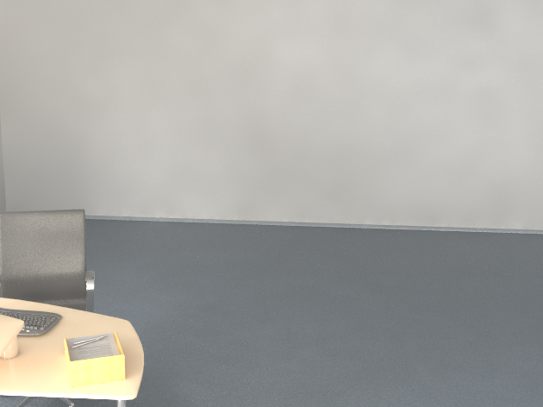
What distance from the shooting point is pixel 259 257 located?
6.79 meters

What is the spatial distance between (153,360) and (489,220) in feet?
13.4

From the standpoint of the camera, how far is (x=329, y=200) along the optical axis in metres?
7.63

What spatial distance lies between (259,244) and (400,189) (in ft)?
5.10

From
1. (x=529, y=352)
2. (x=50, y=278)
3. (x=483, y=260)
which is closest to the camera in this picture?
(x=50, y=278)

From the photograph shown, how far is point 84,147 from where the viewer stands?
7.55m

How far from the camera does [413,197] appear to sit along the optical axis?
760 cm

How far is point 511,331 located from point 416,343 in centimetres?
75

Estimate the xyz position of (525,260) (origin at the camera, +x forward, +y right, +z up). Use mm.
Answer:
(6888, 2269, -511)

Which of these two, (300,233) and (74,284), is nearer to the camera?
(74,284)

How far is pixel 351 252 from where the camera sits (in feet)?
22.9

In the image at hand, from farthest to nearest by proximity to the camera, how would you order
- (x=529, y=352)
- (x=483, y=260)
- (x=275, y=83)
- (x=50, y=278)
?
1. (x=275, y=83)
2. (x=483, y=260)
3. (x=529, y=352)
4. (x=50, y=278)

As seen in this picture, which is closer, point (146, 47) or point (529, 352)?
point (529, 352)

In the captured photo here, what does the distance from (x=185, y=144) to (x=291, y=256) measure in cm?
162

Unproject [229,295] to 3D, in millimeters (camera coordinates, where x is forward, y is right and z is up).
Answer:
(5972, -326, -712)

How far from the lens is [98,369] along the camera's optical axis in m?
3.20

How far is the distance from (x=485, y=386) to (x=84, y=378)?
2.63 meters

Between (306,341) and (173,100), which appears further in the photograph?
(173,100)

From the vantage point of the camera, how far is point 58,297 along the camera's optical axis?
14.8 ft

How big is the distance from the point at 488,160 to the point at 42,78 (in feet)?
14.5

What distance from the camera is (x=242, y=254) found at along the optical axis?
6.85 m

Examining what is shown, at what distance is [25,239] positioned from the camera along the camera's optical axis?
441 cm

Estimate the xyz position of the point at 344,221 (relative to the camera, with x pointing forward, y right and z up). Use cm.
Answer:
(769, 73, -18)
